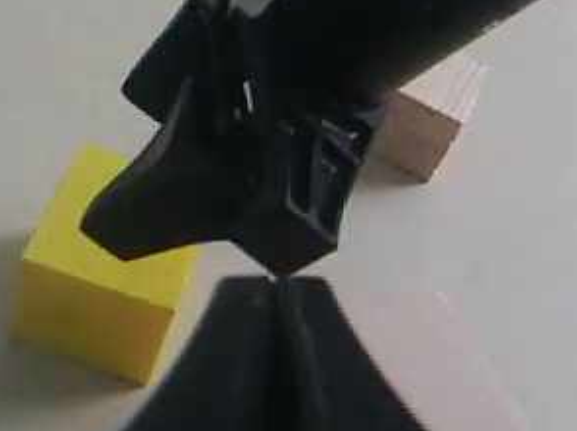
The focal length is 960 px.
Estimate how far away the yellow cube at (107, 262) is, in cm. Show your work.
Real size ≈ 6.1 cm
Endpoints: (35, 233), (186, 294)
Size in pixels = √((186 − 35)² + (294 − 233)²) = 163 px
Depth = focal length × real size ÷ size in pixels = 960 × 6.1 ÷ 163 = 35.9 cm
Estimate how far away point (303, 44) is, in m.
0.284
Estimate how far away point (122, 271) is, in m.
0.357
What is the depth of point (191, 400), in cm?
8.6
